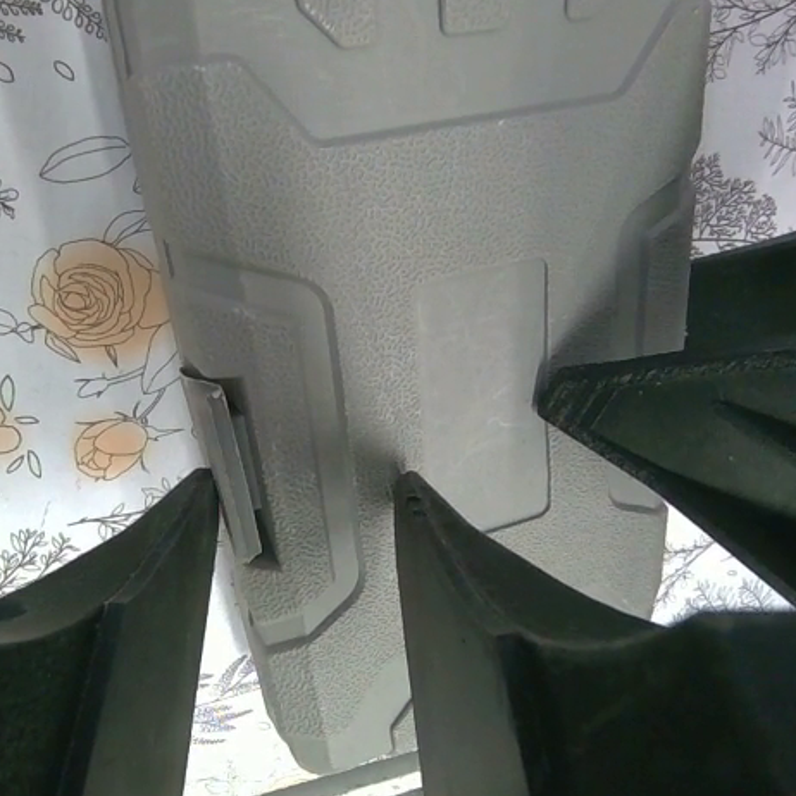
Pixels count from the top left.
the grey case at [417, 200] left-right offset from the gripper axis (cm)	2 to the right
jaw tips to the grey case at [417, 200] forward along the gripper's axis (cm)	3
